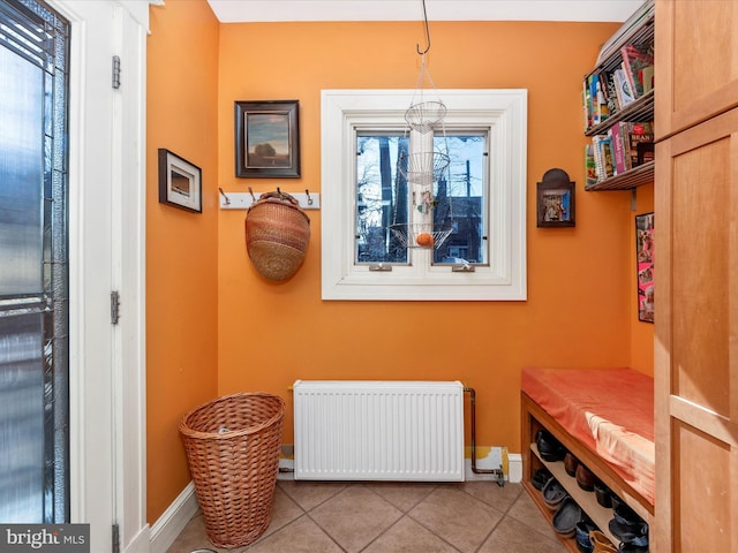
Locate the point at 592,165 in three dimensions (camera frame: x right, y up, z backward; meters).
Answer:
(1.29, 0.65, -1.79)

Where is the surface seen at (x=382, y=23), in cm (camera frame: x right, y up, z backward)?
(8, 151, -184)

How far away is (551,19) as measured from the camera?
1.82 m

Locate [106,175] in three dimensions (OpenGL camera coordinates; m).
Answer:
(-0.96, 0.37, -1.12)

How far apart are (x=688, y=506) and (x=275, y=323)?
179cm

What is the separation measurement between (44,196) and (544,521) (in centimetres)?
242

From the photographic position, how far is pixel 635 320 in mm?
1813

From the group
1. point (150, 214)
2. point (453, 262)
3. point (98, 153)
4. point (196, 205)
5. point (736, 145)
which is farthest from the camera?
point (453, 262)

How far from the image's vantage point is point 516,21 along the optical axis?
184 centimetres

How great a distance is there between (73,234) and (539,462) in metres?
2.39

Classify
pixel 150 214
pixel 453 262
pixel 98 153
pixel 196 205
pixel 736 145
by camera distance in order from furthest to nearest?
pixel 453 262 → pixel 196 205 → pixel 150 214 → pixel 98 153 → pixel 736 145

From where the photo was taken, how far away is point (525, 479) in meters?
1.76

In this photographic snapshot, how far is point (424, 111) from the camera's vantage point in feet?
6.02

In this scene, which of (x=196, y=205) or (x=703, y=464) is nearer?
(x=703, y=464)

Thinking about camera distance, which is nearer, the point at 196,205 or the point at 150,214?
the point at 150,214

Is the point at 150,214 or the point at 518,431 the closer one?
the point at 150,214

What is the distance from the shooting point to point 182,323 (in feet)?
5.01

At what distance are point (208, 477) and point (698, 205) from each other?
191 cm

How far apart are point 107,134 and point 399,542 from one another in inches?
80.2

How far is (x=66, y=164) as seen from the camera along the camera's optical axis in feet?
3.35

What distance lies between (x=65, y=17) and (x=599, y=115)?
2362mm

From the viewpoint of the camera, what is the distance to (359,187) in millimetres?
1955

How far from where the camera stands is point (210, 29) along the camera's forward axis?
5.78ft
